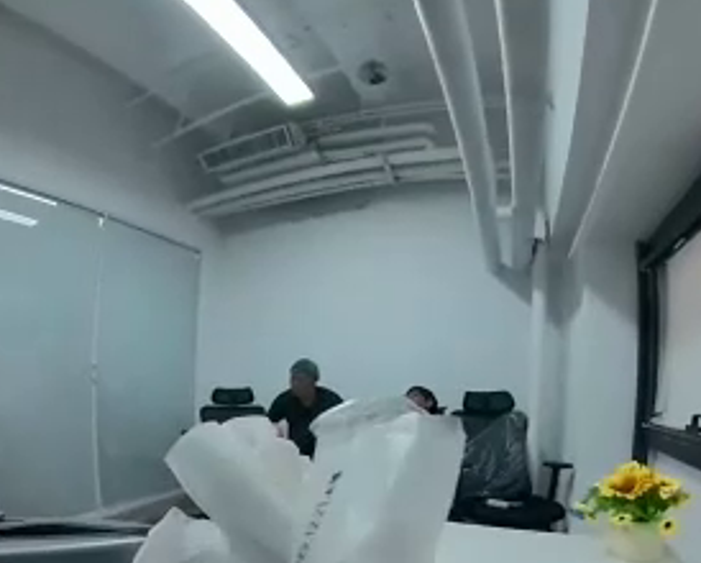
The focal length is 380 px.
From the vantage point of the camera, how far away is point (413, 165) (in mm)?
3127

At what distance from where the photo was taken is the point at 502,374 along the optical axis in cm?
276.9

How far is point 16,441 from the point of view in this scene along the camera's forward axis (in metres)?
2.015

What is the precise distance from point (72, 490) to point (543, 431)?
3405 millimetres

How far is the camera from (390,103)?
10.521ft

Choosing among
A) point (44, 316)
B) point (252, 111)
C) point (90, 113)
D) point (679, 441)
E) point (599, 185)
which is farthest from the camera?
point (252, 111)

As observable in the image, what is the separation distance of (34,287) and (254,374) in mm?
1933

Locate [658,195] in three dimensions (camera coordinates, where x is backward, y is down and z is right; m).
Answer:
(-1.282, -0.398, 1.132)

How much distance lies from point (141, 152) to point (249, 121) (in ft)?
3.213

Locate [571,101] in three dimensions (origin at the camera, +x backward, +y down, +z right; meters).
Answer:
(-1.276, -0.671, 0.742)

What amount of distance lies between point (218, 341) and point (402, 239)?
1.985m

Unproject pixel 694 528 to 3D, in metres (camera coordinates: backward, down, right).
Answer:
(-0.847, 0.734, 1.184)

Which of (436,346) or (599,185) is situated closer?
(599,185)

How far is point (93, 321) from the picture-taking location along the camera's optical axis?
2792 millimetres

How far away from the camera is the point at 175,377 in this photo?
343.8cm

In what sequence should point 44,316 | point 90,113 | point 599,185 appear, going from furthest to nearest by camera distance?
point 90,113 → point 44,316 → point 599,185

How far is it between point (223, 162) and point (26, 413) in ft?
8.344

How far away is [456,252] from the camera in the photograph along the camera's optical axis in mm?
3188

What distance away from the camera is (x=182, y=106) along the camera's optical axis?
11.184 ft

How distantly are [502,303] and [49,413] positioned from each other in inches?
136.48

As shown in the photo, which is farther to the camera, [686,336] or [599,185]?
[599,185]

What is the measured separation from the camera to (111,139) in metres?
3.107
